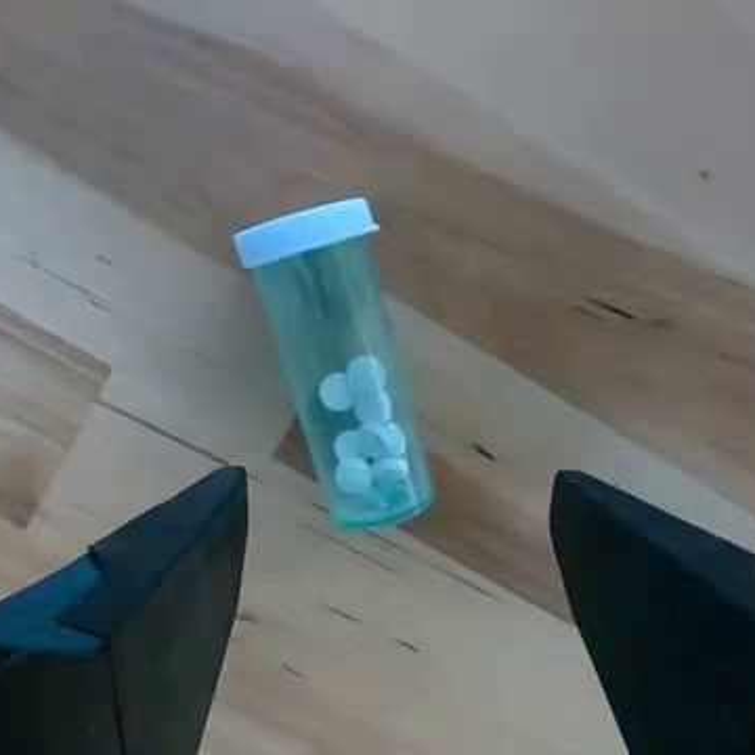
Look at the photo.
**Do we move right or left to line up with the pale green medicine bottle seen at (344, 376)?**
Left

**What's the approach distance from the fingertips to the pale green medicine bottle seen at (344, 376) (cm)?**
3.8 cm

